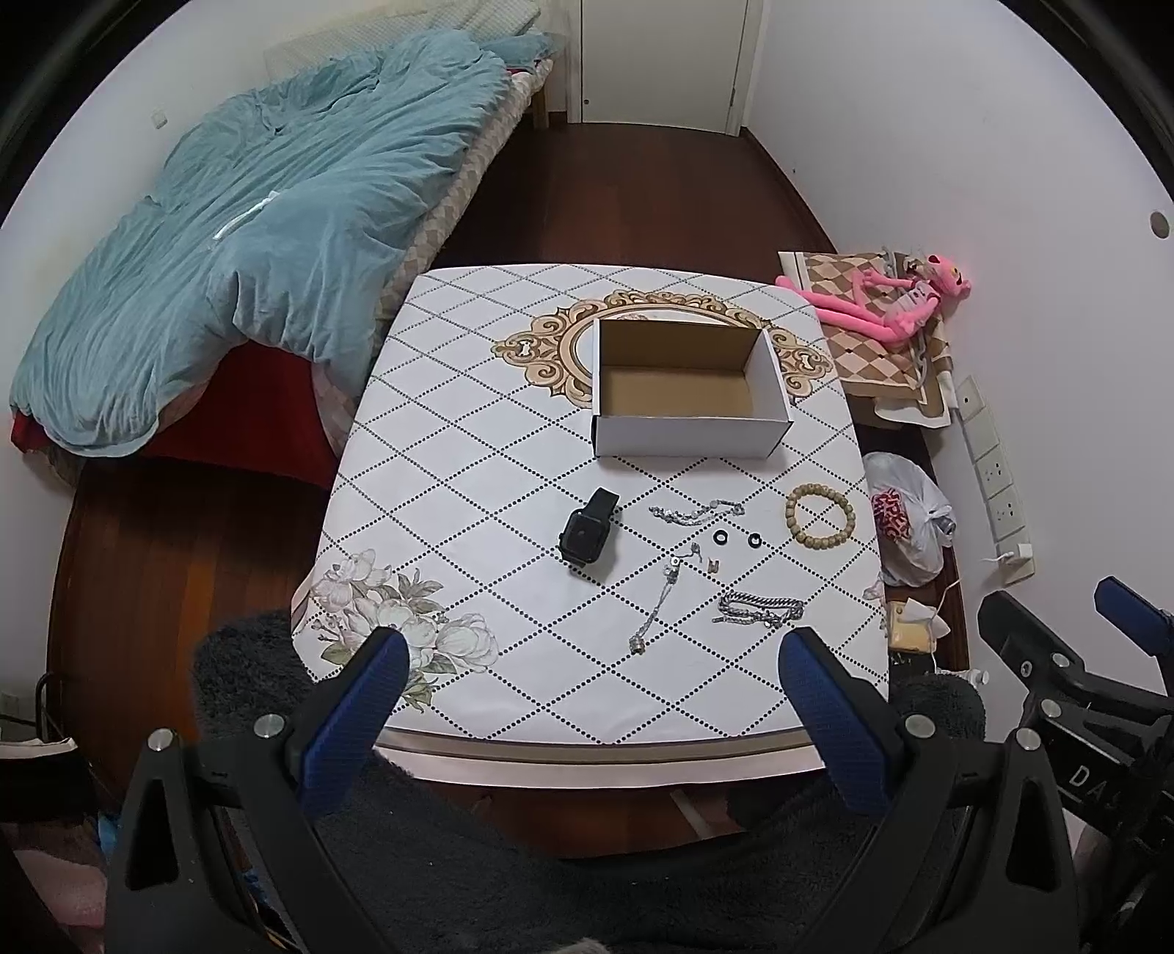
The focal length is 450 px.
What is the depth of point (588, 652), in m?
0.366
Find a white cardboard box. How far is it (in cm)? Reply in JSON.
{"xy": [674, 389], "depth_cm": 47.6}
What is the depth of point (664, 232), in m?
1.322
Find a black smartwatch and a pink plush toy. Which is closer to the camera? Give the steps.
Black smartwatch: at (585, 534), depth ≈ 36.1 cm
Pink plush toy: at (939, 279), depth ≈ 67.6 cm
Comparison: 36.1 < 67.6
Closer to the camera: black smartwatch
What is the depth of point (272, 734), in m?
0.061
